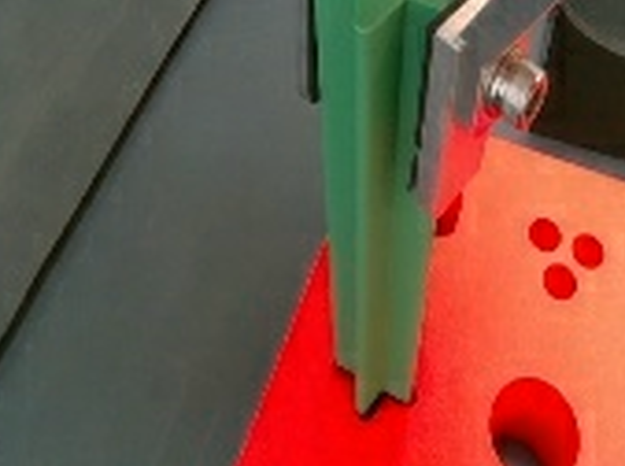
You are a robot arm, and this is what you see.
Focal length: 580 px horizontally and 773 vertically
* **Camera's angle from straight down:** 36°
